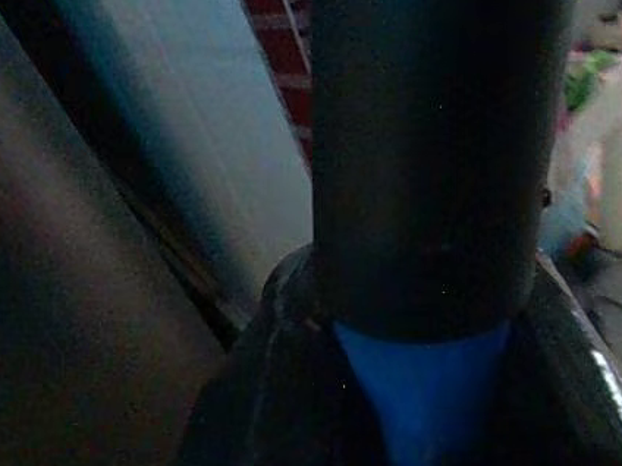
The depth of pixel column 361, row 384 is 66mm.
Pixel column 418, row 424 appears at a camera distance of 65mm.
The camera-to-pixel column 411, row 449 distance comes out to 67mm.
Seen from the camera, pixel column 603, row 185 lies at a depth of 1028mm.
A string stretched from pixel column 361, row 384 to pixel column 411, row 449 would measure 10mm.
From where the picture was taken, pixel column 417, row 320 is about 60mm away.
